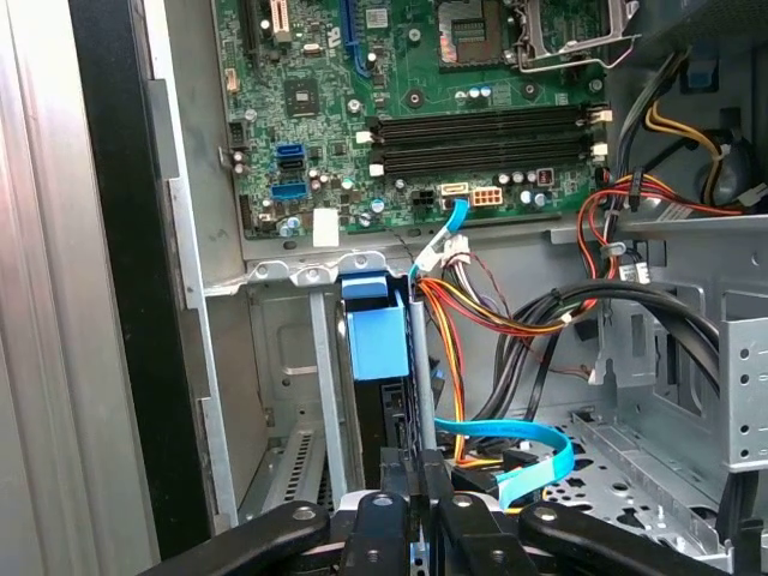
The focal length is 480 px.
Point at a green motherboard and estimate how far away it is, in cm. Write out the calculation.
Pixel: (342, 89)
Edges: (229, 120), (602, 95)
Size in the image = sqrt((602 - 229)**2 + (120 - 95)**2) = 374 px
Physical size ~ 24.7 cm
Distance from the camera = focal length * physical size / size in the image = 480 * 24.7 / 374 = 31.7 cm
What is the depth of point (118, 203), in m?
0.155
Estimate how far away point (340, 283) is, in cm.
18.4
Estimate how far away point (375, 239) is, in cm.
32.6
